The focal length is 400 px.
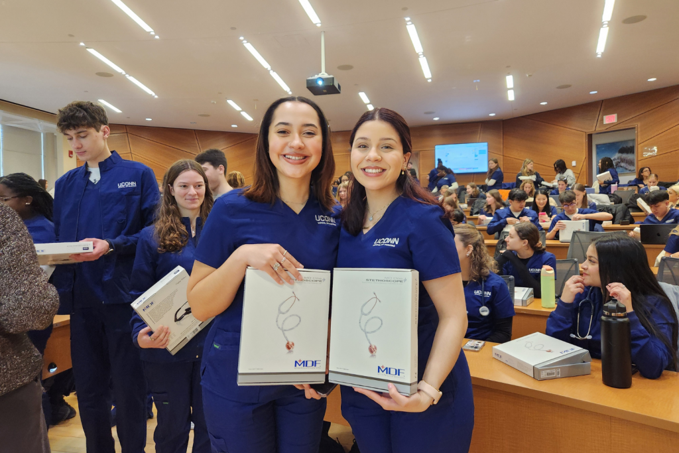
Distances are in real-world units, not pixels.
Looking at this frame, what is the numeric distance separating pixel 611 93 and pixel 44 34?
11.9 meters

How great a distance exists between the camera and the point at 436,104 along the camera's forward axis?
1059cm

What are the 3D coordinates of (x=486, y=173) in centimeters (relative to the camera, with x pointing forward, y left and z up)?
(1312, -481, 174)

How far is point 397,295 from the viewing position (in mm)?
924

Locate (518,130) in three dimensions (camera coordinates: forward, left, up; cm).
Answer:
(1245, -558, 297)

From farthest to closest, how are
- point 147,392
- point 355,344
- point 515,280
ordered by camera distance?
1. point 515,280
2. point 147,392
3. point 355,344

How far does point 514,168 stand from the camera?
12.8 metres

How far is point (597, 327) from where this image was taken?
1761mm

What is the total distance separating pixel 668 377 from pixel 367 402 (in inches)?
48.5

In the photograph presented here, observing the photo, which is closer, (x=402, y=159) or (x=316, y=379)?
(x=316, y=379)

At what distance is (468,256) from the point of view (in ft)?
8.00

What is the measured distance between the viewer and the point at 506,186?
448 inches

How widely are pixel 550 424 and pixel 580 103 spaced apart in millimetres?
11885

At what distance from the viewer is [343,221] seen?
118cm

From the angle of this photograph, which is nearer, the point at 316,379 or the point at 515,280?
the point at 316,379

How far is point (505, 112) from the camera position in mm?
11742

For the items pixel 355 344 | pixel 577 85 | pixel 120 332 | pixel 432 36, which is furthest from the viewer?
pixel 577 85

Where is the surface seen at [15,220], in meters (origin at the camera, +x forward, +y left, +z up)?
(1.12, 0.91, 0.02)

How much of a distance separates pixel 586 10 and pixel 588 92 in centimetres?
498

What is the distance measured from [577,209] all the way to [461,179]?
792 cm

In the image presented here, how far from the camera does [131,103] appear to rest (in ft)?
32.2

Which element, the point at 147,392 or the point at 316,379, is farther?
the point at 147,392

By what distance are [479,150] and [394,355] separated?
1319cm
